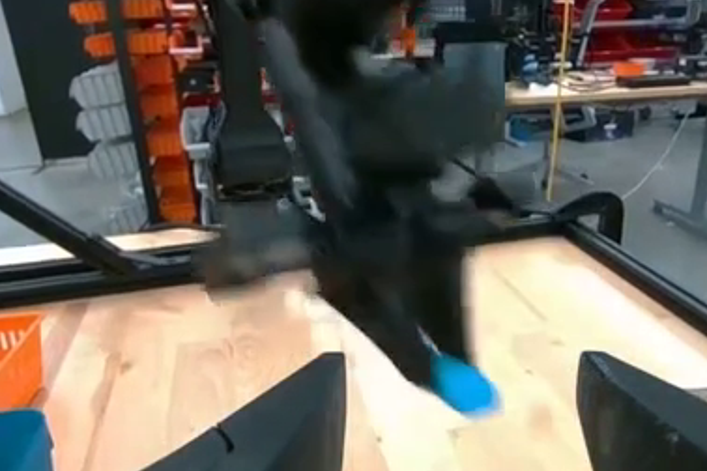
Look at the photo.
<question>Is the blue eraser at (464, 389) leftward or rightward of the gripper? Tell me briefly.</question>
<answer>Right.</answer>
<question>Compute the depth of the blue eraser at (464, 389) in camera coordinates. Measure in centimeters. Tell me briefly.</question>
<answer>Looks like 29.5 centimetres.</answer>
